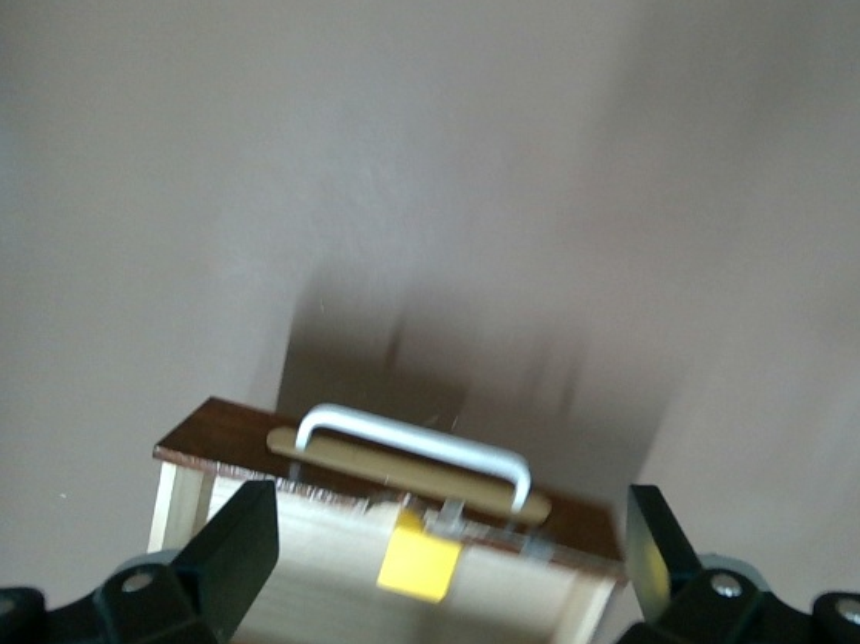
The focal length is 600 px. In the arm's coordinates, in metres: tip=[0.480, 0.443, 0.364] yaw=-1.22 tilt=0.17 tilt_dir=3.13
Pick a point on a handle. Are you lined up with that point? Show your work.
Handle: at (501, 464)
Going straight down, the gripper lands at: (505, 236)
Gap right in the image ≈ 0.001 m
Gap up in the image ≈ -0.127 m
Image right, in the arm's axes = (cos(yaw), sin(yaw)) = (cos(-1.22), sin(-1.22)) = (0.344, -0.939)
Image up, in the arm's axes = (-sin(yaw), cos(yaw)) = (0.939, 0.344)
Move = gap right * image right + gap up * image up = 0.001 * (0.344, -0.939) + (-0.127) * (0.939, 0.344) = (-0.119, -0.045) m
Goal = tip + move = (0.480, 0.443) + (-0.119, -0.045) = (0.361, 0.398) m
Length of the move = sqrt((-0.119)^2 + (-0.045)^2) = 0.127 m
Lined up (within 0.02 m)? 0.127 >= 0.02, so no
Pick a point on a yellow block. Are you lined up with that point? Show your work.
Yellow block: at (419, 561)
Going straight down, the gripper lands at: (505, 236)
Gap right in the image ≈ -0.055 m
Gap up in the image ≈ -0.196 m
Image right, in the arm's axes = (cos(yaw), sin(yaw)) = (cos(-1.22), sin(-1.22)) = (0.344, -0.939)
Image up, in the arm's axes = (-sin(yaw), cos(yaw)) = (0.939, 0.344)
Move = gap right * image right + gap up * image up = -0.055 * (0.344, -0.939) + (-0.196) * (0.939, 0.344) = (-0.203, -0.016) m
Goal = tip + move = (0.480, 0.443) + (-0.203, -0.016) = (0.277, 0.427) m
Length of the move = sqrt((-0.203)^2 + (-0.016)^2) = 0.204 m
Lined up (within 0.02 m)? 0.204 >= 0.02, so no
